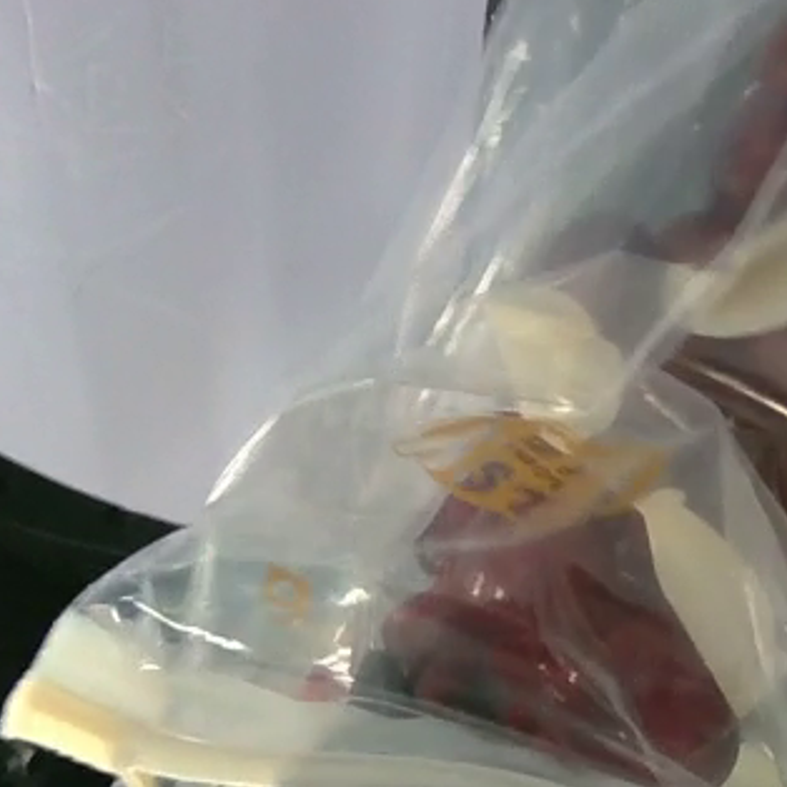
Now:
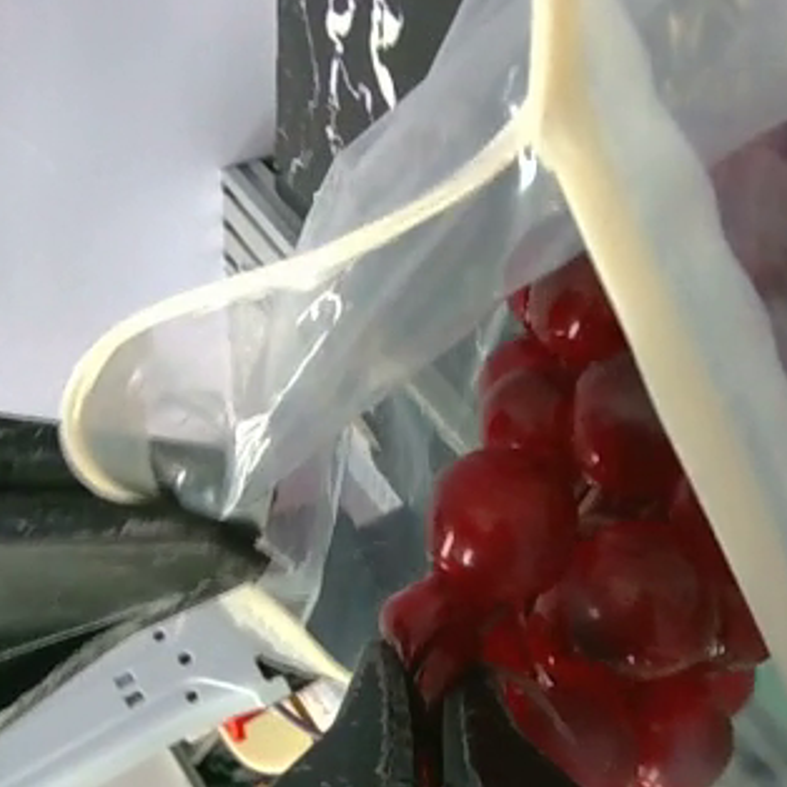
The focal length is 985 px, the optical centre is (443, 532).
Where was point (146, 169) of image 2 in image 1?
[326, 362]
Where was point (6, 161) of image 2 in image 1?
[205, 354]
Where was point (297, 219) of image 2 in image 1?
hidden
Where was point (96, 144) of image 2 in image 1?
[285, 341]
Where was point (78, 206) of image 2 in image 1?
[262, 392]
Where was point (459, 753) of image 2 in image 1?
on the gripper
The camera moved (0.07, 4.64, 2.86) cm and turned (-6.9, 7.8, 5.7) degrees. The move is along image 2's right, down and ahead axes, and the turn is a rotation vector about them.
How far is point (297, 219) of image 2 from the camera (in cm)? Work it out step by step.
Match in image 1: hidden, so can't triangulate
Depth by eye ≈ 63.0 cm
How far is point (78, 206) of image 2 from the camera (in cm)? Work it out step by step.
Match in image 1: (262, 392)
Lens distortion: small
Corrected for the turn = (262, 392) rotated by (6.9, -7.8, -5.7) degrees = (92, 288)
Disparity in y = 288 − 206 = 82 px
Pixels from centre = 288 − 532 = -244 px
Depth = (focal length × move down − pixels from centre × move ahead) ÷ disparity = (985 × 4.64 − (-244) × 2.86) ÷ 82 = (4570.4 − (-697.84)) ÷ 82 = 5268.24 ÷ 82 = 64.2 cm
